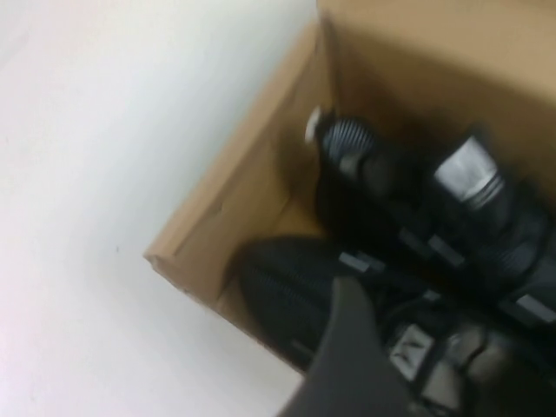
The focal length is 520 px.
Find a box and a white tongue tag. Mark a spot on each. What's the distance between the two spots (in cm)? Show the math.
Box: at (433, 67), depth ≈ 34.6 cm
White tongue tag: at (467, 173), depth ≈ 33.2 cm
Difference across the image ≈ 7.3 cm
Depth difference = 34.6 − 33.2 = 1.4 cm
Total distance = √(difference across the image² + depth difference²) = √(7.3² + 1.4²) = 7.4 cm
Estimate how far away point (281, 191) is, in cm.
44.4
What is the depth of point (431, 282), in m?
0.395
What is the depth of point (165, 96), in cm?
56.1
